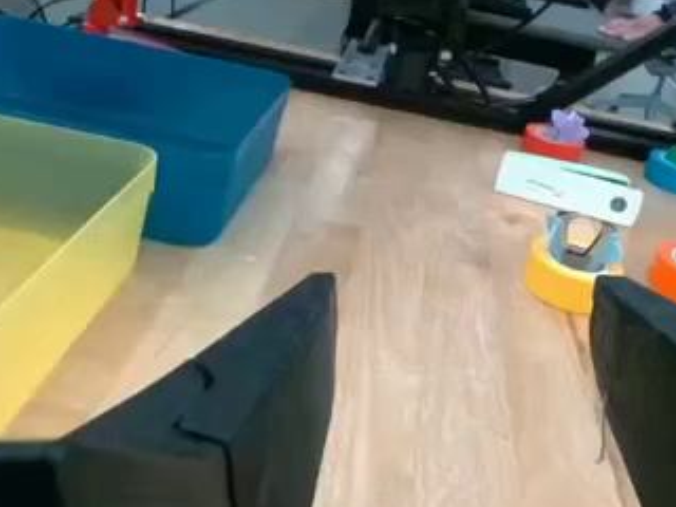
1. How far are the tips of the gripper jaws from the yellow tape at [562, 286]? Reply in plain English.
The yellow tape at [562, 286] sits 34.6 cm from the gripper's fingertips.
